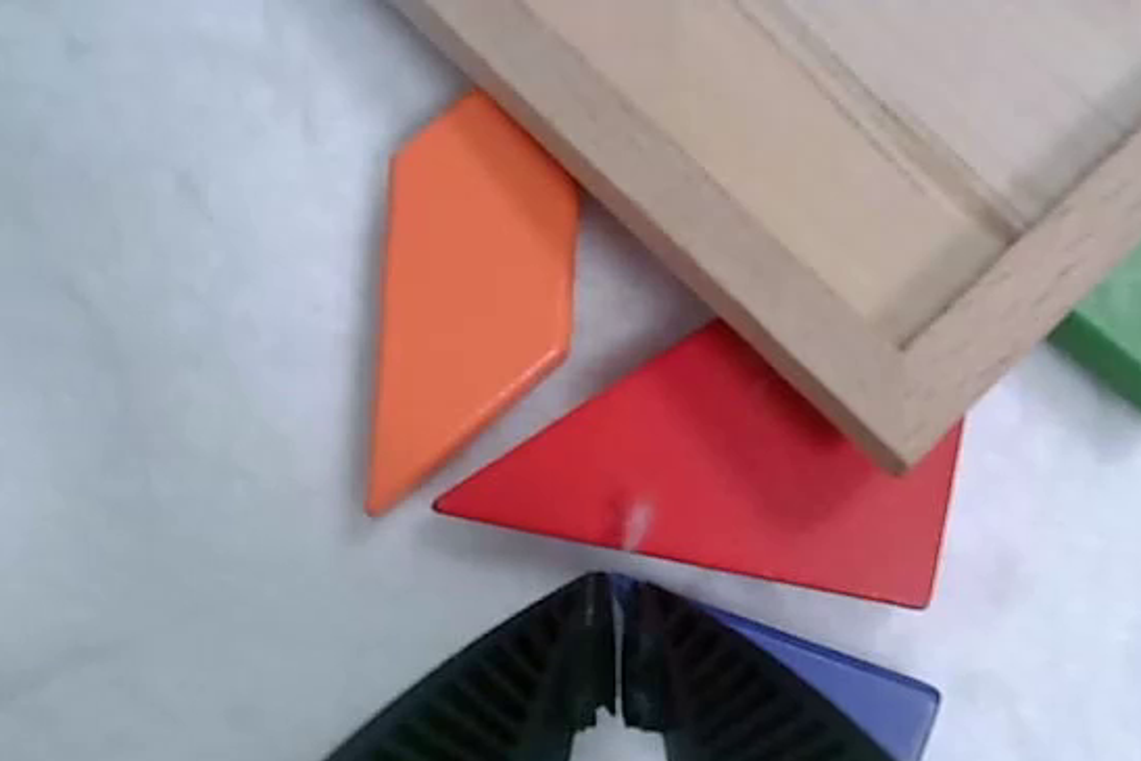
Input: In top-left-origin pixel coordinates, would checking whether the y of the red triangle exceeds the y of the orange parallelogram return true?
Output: yes
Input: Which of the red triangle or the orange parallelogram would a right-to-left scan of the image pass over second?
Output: the orange parallelogram
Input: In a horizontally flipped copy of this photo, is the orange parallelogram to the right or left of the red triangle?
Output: right
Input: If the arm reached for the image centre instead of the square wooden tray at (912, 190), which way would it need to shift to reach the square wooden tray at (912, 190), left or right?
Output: right
